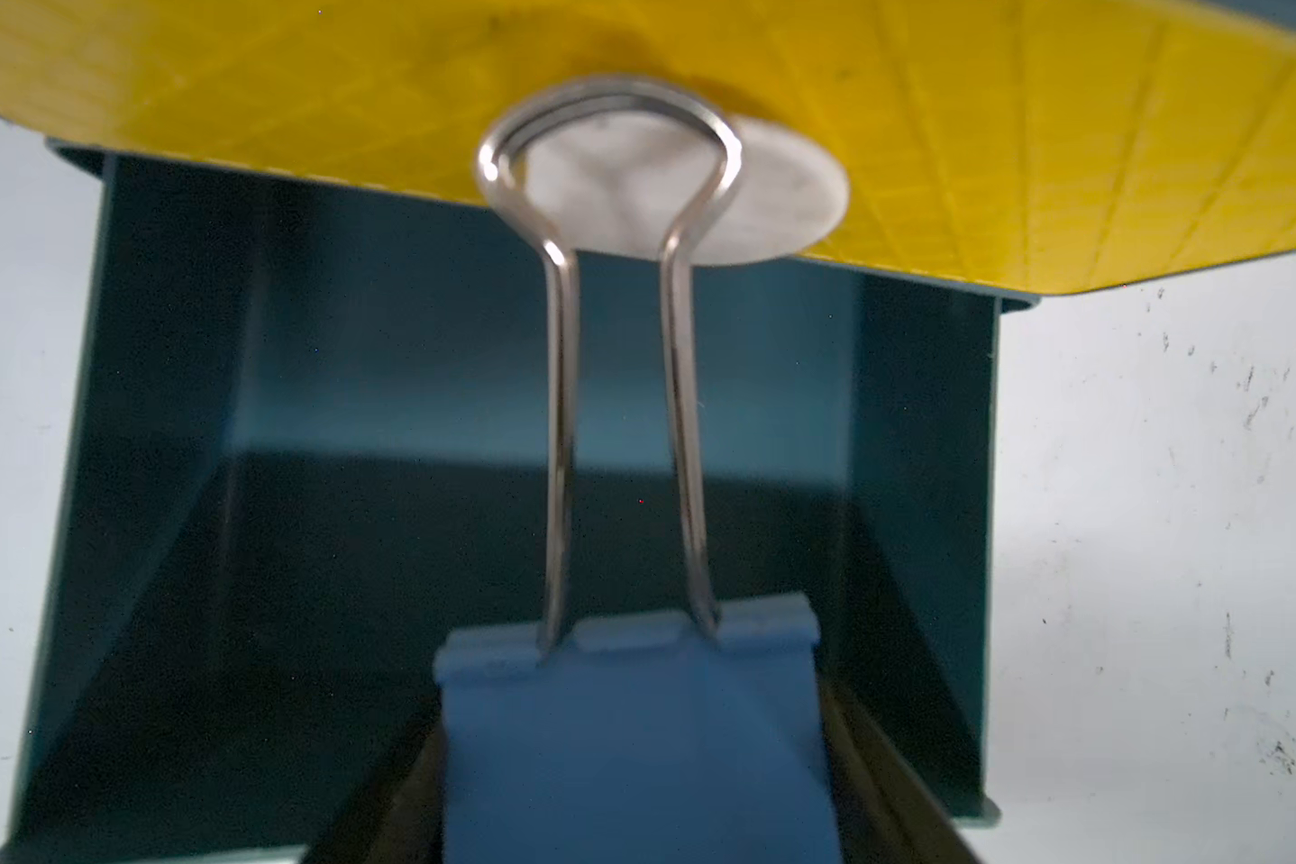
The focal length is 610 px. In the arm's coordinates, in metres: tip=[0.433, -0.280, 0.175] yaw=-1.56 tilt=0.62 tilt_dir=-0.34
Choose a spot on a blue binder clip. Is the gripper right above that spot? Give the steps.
Blue binder clip: pixel (629, 777)
Spot straight below the gripper: (640, 701)
Offset right in the picture ≈ -0.006 m
Offset up in the picture ≈ -0.001 m
Picture right, in the arm's axes = (cos(yaw), sin(yaw)) = (cos(-1.56), sin(-1.56)) = (0.011, -1.000)
Picture up, in the arm's axes = (-sin(yaw), cos(yaw)) = (1.000, 0.011)
Move = offset right × picture right + offset up × picture up = -0.006 × (0.011, -1.000) + (-0.001) × (1.000, 0.011) = (-0.001, 0.006) m
New position = tip + move = (0.433, -0.280) + (-0.001, 0.006) = (0.432, -0.274) m
Length of the move = √((-0.001)² + 0.006²) = 0.006 m
Lined up (within 0.02 m)? 0.006 < 0.02, so yes
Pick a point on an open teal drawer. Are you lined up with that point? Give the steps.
Open teal drawer: pixel (160, 487)
Spot straight below the gripper: (640, 701)
Offset right in the picture ≈ -0.091 m
Offset up in the picture ≈ 0.028 m
Picture right, in the arm's axes = (cos(yaw), sin(yaw)) = (cos(-1.56), sin(-1.56)) = (0.011, -1.000)
Picture up, in the arm's axes = (-sin(yaw), cos(yaw)) = (1.000, 0.011)
Move = offset right × picture right + offset up × picture up = -0.091 × (0.011, -1.000) + 0.028 × (1.000, 0.011) = (0.027, 0.091) m
New position = tip + move = (0.433, -0.280) + (0.027, 0.091) = (0.460, -0.189) m
Length of the move = √(0.027² + 0.091²) = 0.095 m
Lined up (within 0.02 m)? 0.095 ≥ 0.02, so no
